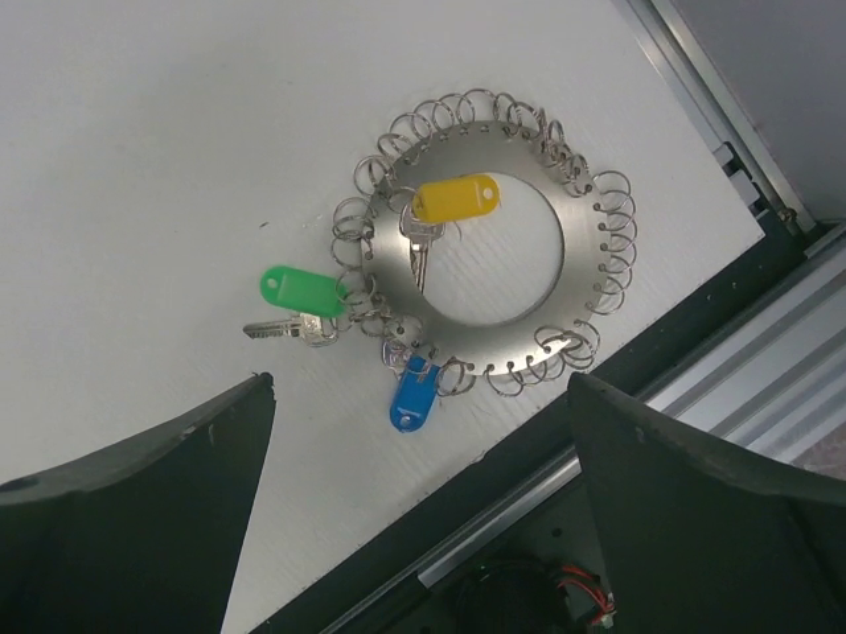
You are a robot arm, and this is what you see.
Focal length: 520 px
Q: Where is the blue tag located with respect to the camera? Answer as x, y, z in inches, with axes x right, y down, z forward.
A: [-0.2, 1.5, 11.6]
